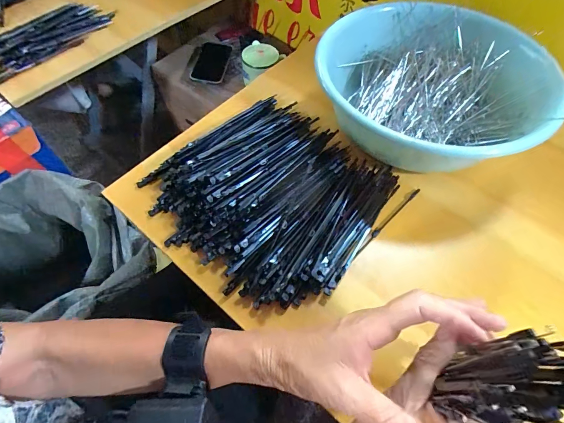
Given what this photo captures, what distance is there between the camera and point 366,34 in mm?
498

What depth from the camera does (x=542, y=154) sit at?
0.430 m

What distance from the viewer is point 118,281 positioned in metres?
0.532

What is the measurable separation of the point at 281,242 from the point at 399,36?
39.2cm

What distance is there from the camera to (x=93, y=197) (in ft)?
1.765

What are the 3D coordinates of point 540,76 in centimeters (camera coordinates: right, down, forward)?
(30.4, -15.9, 37.3)

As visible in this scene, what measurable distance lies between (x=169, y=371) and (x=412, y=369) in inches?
7.47

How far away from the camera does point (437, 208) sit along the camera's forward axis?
407 mm

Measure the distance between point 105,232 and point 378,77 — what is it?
51.8cm

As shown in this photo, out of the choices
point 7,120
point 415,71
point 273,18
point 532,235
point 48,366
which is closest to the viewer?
point 48,366

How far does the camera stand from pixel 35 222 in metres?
0.609

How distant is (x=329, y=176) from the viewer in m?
0.395

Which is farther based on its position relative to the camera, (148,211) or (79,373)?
(148,211)

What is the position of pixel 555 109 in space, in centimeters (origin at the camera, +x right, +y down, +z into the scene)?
(30.7, -11.4, 35.6)

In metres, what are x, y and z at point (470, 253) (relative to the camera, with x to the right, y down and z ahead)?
(0.225, 0.050, 0.383)

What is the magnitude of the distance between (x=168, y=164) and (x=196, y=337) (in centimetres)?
24.0

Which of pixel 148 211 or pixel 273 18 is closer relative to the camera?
pixel 148 211

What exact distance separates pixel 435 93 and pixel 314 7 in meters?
0.430

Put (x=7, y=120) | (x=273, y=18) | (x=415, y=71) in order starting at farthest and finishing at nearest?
(x=273, y=18) → (x=7, y=120) → (x=415, y=71)

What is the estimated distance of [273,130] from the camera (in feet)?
1.410

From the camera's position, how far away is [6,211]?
1.901 feet

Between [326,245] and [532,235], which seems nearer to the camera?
[326,245]

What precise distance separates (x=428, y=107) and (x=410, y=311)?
0.310 meters
